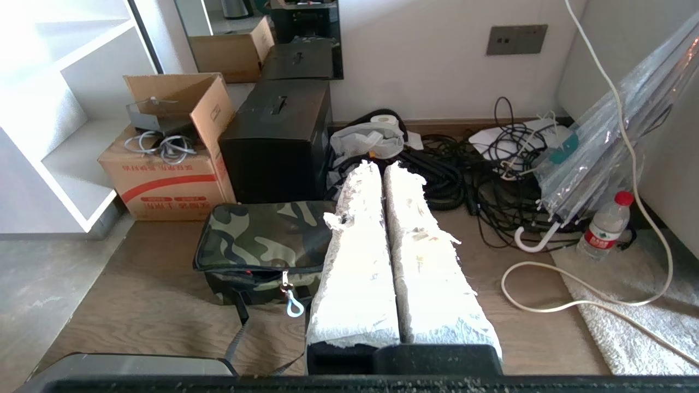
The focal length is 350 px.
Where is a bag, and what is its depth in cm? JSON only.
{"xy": [265, 239], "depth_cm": 78.2}
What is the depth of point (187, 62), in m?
1.222
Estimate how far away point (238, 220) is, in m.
0.824
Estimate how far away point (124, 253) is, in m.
1.005
